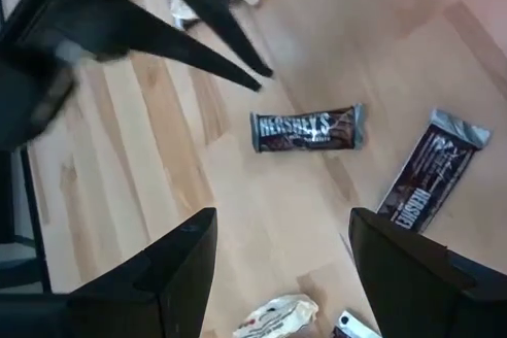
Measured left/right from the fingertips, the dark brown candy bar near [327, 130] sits 3 cm right.
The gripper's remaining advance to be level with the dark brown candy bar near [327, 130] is 13 cm.
